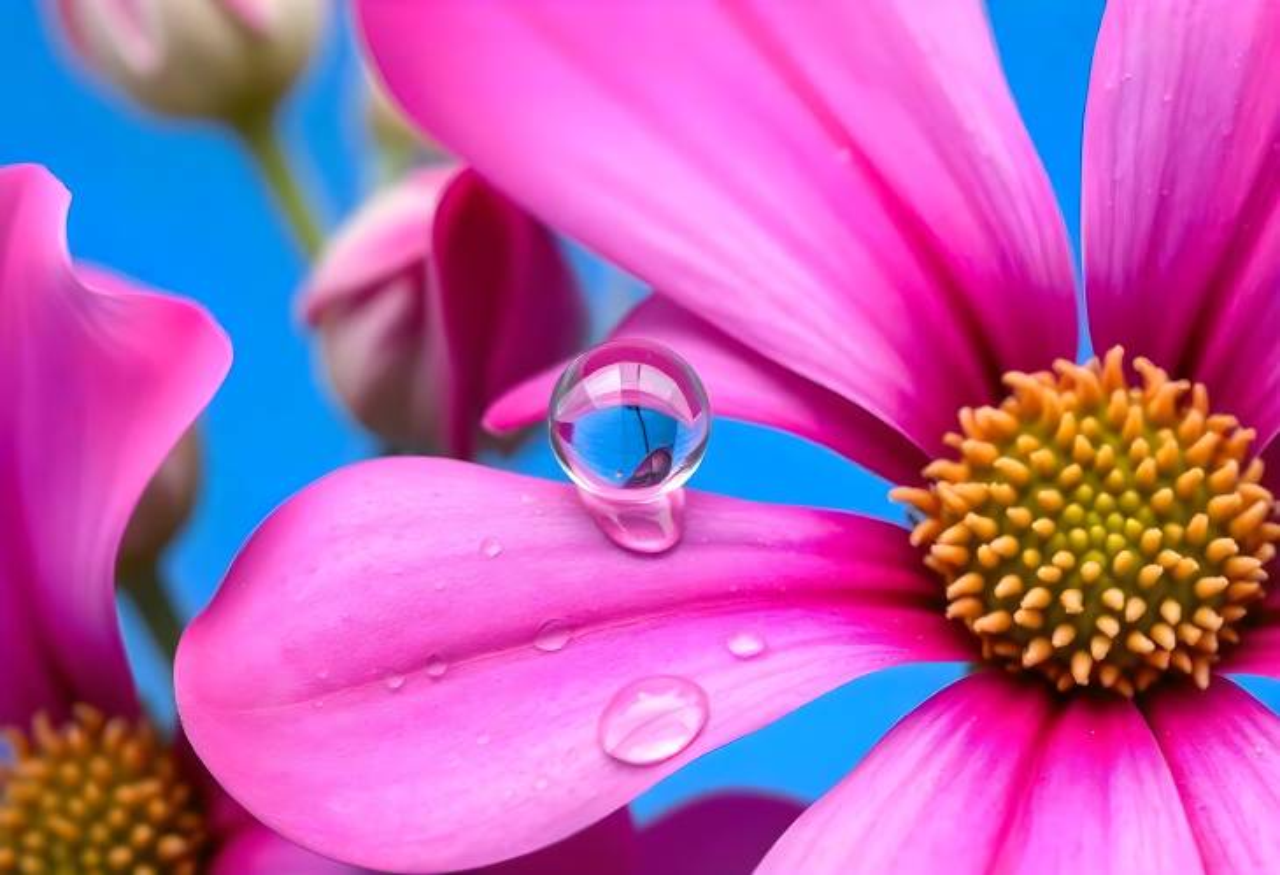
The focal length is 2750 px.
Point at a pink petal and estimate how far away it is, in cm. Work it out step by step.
Pixel: (740, 391)
Edges: (519, 384), (923, 455)
Span in the image = √((923 - 519)² + (455 - 384)²) = 410 px
True span ≈ 1.7 cm
Distance = focal length × true span / span in the image = 2750 × 1.7 / 410 = 11.4 cm
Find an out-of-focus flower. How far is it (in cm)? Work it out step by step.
Pixel: (437, 307)
Edges: (367, 426), (504, 199)
Span in the image = √((504 - 367)² + (426 - 199)²) = 265 px
True span ≈ 1.2 cm
Distance = focal length × true span / span in the image = 2750 × 1.2 / 265 = 12.5 cm
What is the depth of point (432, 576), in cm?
10.4
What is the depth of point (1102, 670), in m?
0.111
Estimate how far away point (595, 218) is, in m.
0.112
